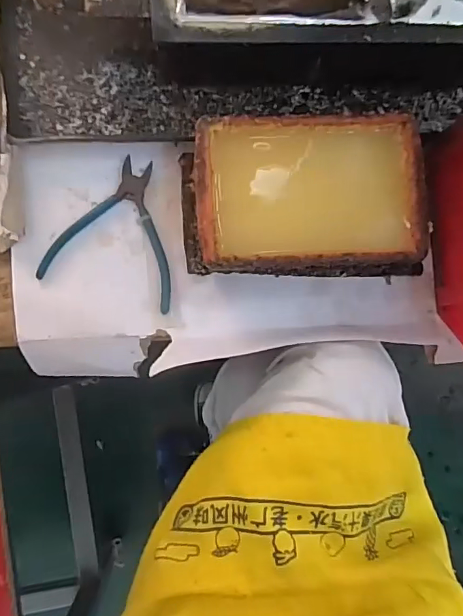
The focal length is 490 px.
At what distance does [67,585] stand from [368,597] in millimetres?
745

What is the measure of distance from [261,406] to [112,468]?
85.7 centimetres

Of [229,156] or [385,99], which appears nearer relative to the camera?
[229,156]

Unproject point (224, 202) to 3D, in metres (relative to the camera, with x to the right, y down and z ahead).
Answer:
(-0.006, -0.092, 0.422)

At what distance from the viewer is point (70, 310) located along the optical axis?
1.510 feet

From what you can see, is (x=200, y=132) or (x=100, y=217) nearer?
(x=200, y=132)

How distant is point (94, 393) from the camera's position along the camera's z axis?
1.215 meters

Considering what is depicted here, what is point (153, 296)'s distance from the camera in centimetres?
46.8

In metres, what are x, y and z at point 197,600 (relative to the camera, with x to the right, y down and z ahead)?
(-0.029, 0.253, 0.422)

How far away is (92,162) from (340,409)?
0.328 metres

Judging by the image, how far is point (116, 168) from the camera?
475 millimetres

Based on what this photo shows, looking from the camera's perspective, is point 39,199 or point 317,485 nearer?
point 317,485

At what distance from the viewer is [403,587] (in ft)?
1.455

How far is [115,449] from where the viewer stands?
1202mm

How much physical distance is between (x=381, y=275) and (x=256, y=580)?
11.86 inches

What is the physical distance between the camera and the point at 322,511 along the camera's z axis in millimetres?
422

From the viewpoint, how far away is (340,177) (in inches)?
17.07

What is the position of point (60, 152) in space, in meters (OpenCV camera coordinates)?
(-0.162, -0.147, 0.462)

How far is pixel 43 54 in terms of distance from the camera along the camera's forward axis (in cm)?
47.9

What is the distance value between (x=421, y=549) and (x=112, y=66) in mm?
564

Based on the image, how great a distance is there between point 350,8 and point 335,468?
15.86 inches
